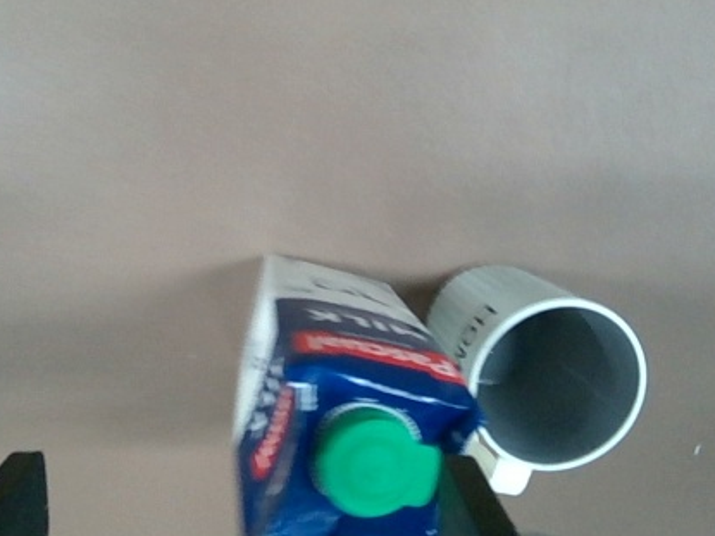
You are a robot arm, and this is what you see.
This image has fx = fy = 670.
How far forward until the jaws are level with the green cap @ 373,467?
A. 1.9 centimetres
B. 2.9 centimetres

B.

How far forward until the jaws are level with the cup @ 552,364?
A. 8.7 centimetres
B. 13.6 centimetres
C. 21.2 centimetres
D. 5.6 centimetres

C.

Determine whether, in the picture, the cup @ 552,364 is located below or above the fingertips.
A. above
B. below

A.

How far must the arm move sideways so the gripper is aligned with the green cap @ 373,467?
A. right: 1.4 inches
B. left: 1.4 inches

A.

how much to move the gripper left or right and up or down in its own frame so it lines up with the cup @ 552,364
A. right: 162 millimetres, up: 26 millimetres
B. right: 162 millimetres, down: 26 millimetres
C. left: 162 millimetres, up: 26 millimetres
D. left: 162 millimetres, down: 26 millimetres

B.

